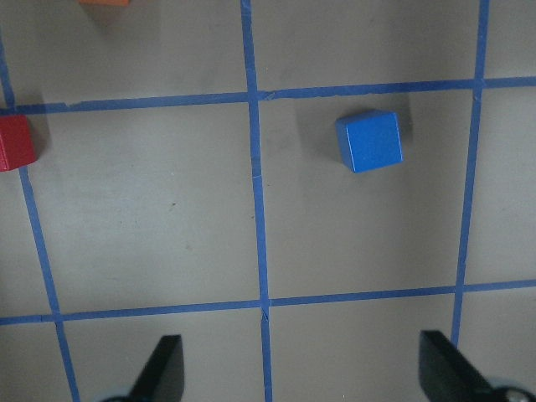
Question: Should a hand pushing the red block located at (18, 154) toward the gripper rest on its right side, camera's view?
Answer: no

Question: Knock the blue block located at (369, 136) into the red block located at (18, 154): which way does the red block located at (18, 154) go on camera, right or left?
Answer: left

Question: Suppose the image is mirrored so that its left and right trade places. Is the blue block located at (369, 136) then on the right or left side?
Answer: left

